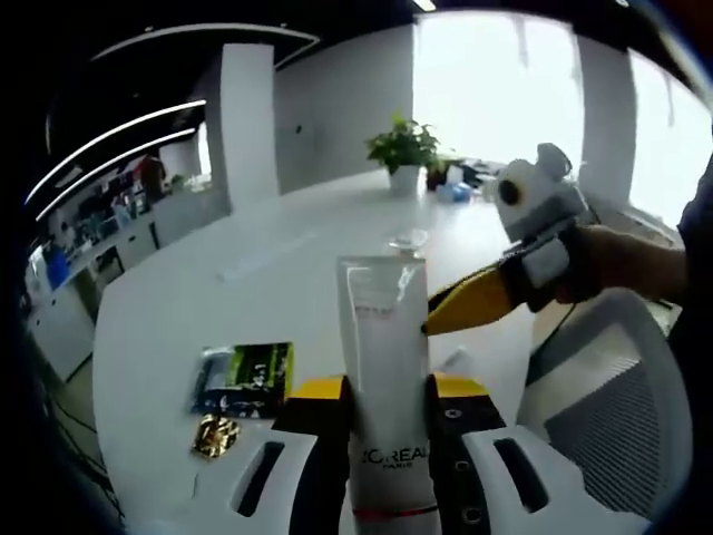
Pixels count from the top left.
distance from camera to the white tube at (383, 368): 4.1 inches.
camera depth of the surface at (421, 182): 45.2 inches.
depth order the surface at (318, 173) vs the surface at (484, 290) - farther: The surface at (318, 173).
